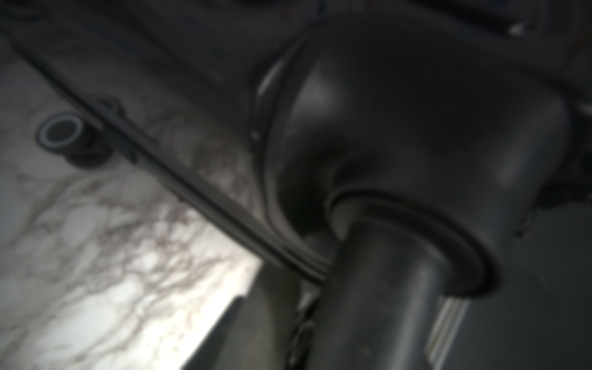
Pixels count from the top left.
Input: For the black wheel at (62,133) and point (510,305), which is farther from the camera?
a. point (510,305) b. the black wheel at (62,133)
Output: a
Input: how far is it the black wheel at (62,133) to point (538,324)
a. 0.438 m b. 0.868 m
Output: b
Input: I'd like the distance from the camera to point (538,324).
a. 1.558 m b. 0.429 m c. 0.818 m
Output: b
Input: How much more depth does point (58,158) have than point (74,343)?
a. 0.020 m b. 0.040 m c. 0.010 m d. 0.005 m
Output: b
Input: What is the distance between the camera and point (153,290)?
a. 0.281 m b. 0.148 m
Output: a
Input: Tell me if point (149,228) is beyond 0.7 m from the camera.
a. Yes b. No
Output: b
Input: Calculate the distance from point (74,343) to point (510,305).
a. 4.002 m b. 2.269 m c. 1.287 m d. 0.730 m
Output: d
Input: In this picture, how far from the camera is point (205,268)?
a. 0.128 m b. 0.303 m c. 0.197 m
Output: b
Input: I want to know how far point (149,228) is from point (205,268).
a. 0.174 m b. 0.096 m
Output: b
